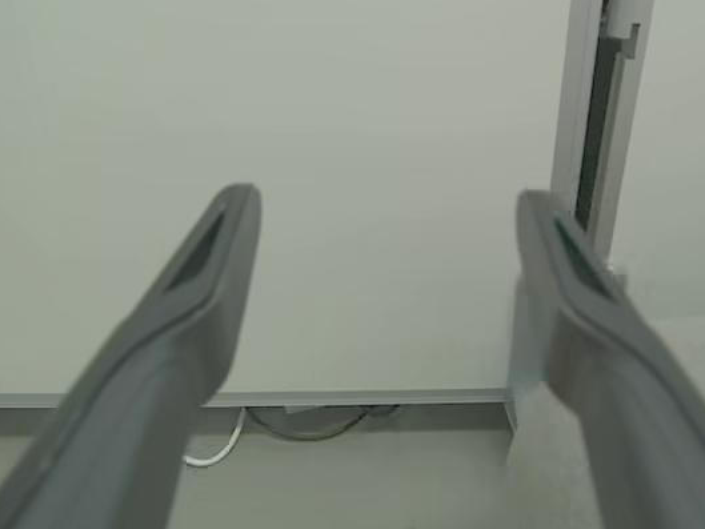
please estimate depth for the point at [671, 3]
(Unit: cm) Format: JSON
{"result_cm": 55.9}

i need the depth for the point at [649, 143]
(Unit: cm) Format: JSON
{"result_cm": 63.0}

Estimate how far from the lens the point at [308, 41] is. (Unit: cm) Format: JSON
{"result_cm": 58.0}

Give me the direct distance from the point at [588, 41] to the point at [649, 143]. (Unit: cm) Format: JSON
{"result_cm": 12.9}

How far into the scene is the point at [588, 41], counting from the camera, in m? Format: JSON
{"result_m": 0.576}

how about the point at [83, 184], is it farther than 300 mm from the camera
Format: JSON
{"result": true}

